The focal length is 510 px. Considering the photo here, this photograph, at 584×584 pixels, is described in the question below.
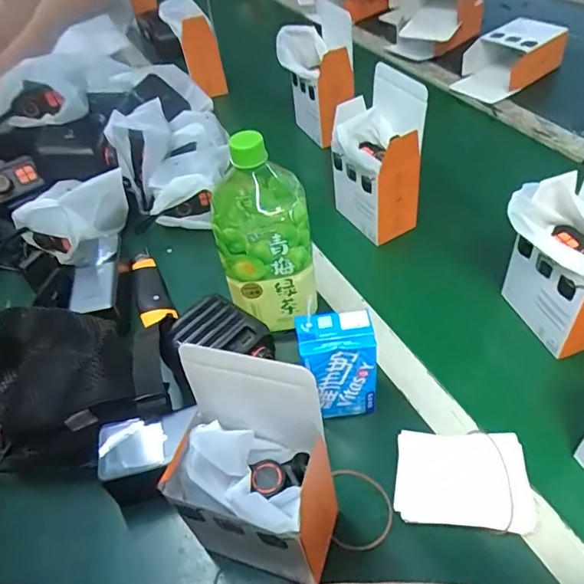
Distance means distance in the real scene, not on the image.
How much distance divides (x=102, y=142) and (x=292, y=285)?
0.339 metres

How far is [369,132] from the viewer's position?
61.0 centimetres

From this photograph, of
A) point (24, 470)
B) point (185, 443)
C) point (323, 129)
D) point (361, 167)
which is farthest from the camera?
point (323, 129)

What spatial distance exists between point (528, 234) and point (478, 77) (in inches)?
20.55

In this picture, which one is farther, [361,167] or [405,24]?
[405,24]

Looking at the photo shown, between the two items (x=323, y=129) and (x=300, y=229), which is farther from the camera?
(x=323, y=129)

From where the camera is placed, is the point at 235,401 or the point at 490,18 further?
the point at 490,18

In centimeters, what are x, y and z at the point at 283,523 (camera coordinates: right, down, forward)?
(-0.5, 14.2, 31.3)

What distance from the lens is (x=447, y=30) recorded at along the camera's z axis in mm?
937

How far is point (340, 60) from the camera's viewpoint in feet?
2.305

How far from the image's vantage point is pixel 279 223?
460mm

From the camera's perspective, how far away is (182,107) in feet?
2.652

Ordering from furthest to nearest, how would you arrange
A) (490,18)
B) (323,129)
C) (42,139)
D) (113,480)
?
(490,18) > (323,129) > (42,139) > (113,480)

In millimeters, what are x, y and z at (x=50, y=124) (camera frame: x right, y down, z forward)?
(-305, -212, 645)

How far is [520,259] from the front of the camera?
52.4 centimetres

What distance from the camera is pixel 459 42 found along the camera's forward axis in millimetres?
898

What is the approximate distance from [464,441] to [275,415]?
19.6cm

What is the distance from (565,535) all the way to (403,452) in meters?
0.135

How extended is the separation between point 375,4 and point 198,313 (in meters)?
0.825

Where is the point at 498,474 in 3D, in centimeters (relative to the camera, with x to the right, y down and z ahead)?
(17.2, 15.1, 42.4)

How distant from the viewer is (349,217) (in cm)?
68.2

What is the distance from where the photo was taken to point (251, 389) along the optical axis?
332mm

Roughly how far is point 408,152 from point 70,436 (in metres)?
0.446
